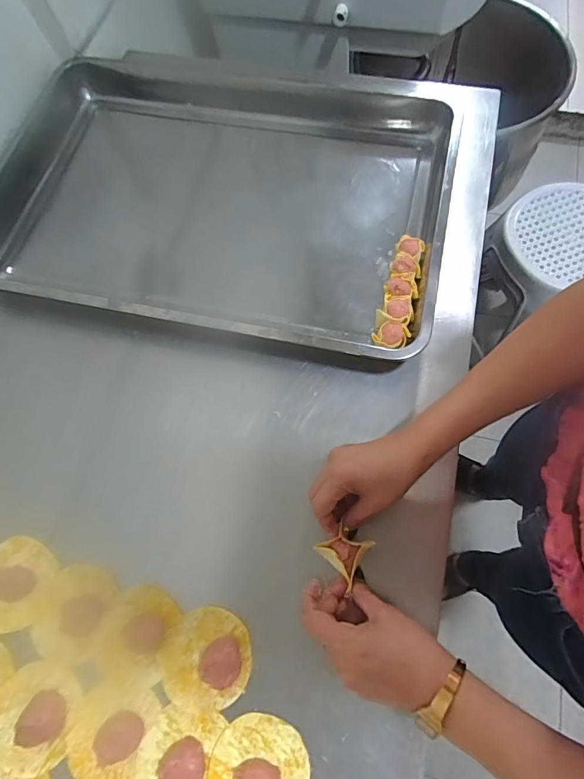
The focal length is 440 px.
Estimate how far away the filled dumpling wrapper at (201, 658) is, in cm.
40.0
